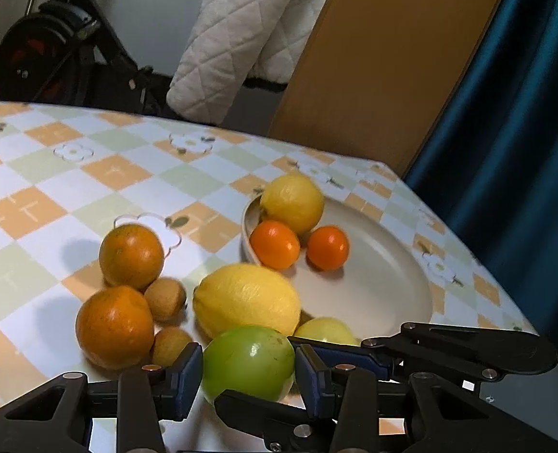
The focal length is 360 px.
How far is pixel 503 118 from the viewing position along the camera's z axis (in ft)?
1.917

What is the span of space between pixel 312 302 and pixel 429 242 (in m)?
0.281

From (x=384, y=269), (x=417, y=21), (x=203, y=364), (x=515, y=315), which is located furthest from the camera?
(x=417, y=21)

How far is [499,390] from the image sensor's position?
116 millimetres

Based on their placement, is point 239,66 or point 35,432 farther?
point 239,66

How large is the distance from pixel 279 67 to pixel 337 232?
0.657 m

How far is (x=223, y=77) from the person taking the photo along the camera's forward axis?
0.791 m

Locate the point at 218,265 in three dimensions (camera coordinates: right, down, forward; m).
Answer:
(-0.048, 0.030, 0.279)

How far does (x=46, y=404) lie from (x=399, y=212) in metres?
0.522

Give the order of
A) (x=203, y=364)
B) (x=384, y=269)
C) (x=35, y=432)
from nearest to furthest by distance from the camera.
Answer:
(x=35, y=432)
(x=203, y=364)
(x=384, y=269)

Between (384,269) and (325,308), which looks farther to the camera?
(384,269)

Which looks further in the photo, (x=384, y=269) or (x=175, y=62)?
(x=175, y=62)

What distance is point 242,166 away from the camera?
1.441ft

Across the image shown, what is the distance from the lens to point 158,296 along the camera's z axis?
20.4 cm

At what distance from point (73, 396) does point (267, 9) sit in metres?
0.837

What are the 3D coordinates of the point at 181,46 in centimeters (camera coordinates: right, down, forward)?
(-34.4, -67.9, 118.6)

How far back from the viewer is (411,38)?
0.608 metres

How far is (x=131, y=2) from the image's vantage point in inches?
43.18

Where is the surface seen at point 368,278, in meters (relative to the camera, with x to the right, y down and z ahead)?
(0.087, 0.049, 0.338)

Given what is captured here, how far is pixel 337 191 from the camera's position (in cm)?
49.2

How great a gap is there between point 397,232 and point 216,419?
363mm

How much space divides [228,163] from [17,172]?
0.243 metres

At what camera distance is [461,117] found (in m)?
0.654
